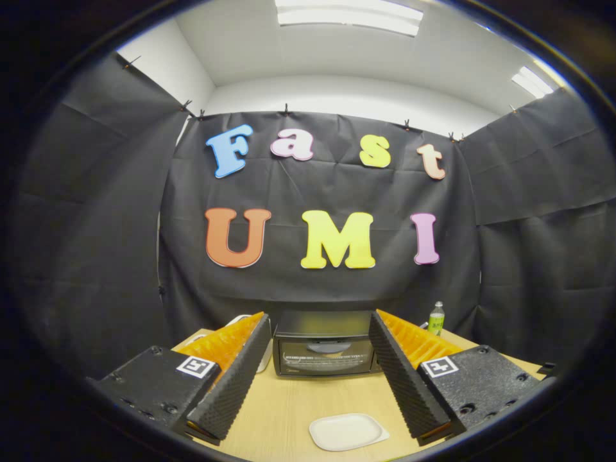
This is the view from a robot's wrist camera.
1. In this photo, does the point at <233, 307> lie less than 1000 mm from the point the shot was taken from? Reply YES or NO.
YES
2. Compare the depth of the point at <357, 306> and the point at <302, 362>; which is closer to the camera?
the point at <302, 362>
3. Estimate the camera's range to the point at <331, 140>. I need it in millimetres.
1050 mm
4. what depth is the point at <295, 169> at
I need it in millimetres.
1003 mm
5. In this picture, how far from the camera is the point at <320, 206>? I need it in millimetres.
987 mm
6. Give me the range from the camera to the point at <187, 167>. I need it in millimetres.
907 mm
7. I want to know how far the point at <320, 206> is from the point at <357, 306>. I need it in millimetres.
560 mm
